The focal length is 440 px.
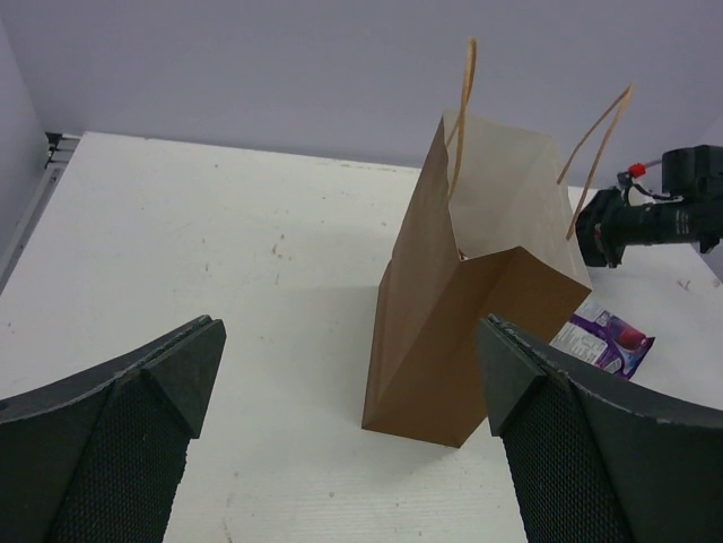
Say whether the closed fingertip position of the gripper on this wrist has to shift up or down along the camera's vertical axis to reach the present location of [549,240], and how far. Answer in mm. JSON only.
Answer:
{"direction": "up", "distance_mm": 50}

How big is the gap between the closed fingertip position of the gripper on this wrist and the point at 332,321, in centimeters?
40.8

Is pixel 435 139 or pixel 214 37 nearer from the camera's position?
pixel 435 139

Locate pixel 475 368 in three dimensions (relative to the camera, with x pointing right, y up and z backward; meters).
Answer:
(0.090, -0.079, -0.374)

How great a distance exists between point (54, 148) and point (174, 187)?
8.32 inches

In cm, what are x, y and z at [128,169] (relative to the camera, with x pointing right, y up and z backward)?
(-35.9, 15.8, -65.2)

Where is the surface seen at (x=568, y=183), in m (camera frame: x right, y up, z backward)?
(0.421, 0.192, -0.921)

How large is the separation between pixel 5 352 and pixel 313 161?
50.2 cm

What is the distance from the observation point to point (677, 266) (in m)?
0.800

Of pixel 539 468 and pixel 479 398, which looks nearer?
pixel 539 468

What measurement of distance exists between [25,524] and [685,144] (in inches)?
43.88

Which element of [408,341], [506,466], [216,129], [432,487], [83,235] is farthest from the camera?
[216,129]

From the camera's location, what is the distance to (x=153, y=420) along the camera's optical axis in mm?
107

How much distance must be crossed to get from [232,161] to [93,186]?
7.98 inches

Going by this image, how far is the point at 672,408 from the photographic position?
0.072 metres

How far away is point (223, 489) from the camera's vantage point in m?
0.404

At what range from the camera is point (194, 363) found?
0.425 ft

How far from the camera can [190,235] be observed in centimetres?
59.4

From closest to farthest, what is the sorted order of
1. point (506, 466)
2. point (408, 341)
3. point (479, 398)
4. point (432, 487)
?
point (506, 466) → point (408, 341) → point (479, 398) → point (432, 487)

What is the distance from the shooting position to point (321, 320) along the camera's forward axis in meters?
0.549

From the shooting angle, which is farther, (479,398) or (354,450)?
(354,450)

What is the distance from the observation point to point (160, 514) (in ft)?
0.370

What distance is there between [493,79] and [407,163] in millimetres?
203

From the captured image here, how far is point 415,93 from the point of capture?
2.354ft

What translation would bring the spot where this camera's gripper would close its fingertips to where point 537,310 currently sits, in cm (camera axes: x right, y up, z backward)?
(13.1, -0.1, -17.2)

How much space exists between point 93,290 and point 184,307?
0.106 meters

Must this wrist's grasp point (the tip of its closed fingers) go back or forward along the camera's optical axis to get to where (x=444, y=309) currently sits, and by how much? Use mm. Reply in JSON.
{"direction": "forward", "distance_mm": 174}
